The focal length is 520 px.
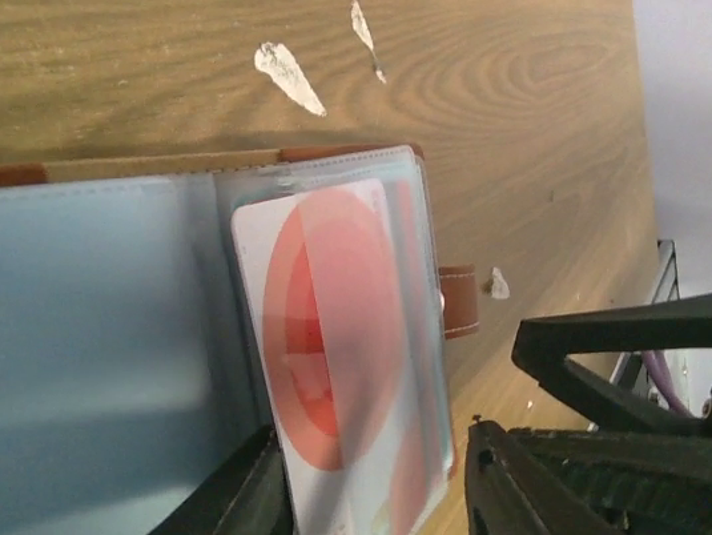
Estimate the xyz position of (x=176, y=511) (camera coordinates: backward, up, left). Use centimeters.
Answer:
(-6.4, -3.0, 2.2)

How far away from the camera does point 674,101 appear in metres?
0.46

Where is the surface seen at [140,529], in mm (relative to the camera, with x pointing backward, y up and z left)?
(-86, -43, 35)

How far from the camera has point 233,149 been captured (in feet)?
0.35

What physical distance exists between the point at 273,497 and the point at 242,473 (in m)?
0.01

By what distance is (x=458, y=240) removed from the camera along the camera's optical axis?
0.18 metres

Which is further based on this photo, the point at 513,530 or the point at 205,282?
the point at 205,282

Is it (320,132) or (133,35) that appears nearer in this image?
(133,35)

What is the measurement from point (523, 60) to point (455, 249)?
0.11m

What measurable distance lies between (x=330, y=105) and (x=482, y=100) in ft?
0.29

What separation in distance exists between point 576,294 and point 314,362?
8.76 inches

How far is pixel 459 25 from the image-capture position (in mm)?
184

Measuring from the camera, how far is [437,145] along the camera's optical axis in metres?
0.17

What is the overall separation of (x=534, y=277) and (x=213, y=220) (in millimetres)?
174

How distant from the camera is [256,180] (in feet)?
0.32

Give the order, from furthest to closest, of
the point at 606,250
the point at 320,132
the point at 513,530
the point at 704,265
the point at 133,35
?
the point at 704,265, the point at 606,250, the point at 320,132, the point at 133,35, the point at 513,530

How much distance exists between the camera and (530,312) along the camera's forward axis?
22.6 cm

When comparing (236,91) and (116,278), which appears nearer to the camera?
(116,278)

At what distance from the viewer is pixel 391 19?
5.99 inches

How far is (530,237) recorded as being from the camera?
0.749 ft

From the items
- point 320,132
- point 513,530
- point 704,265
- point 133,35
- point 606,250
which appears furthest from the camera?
point 704,265

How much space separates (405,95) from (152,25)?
8.0 cm

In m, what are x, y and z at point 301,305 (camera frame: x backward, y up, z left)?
(-0.094, -0.007, 0.010)
